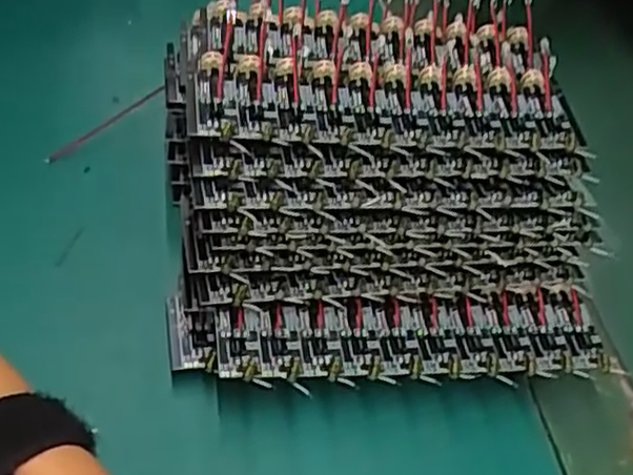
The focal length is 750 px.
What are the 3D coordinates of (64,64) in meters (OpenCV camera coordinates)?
(-0.142, -0.097, 0.424)

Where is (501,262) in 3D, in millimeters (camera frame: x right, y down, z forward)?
(76, 10, 315)

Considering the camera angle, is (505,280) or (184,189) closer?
(505,280)

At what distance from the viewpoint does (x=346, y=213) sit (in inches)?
11.51

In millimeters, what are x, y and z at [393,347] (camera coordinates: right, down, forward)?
(30, 43, 293)

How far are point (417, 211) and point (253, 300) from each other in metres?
0.073

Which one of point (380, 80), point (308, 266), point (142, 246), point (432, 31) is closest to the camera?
point (308, 266)

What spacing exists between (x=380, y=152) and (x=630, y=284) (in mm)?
782

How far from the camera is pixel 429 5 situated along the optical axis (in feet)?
1.230

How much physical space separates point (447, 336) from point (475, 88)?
11.0cm

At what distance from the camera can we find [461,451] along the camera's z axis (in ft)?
0.905

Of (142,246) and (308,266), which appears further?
(142,246)

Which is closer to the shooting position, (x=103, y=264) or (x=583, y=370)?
(x=583, y=370)

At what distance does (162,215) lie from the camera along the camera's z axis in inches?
15.39

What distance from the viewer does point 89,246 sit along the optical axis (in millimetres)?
406

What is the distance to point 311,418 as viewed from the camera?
0.894 feet

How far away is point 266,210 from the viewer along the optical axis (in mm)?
282

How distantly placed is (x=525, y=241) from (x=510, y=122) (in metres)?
0.051

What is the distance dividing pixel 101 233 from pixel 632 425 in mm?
272

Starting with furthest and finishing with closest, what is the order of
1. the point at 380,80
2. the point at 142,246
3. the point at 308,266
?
1. the point at 142,246
2. the point at 380,80
3. the point at 308,266

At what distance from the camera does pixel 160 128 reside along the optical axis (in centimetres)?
37.0

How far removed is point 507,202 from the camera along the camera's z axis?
1.020ft
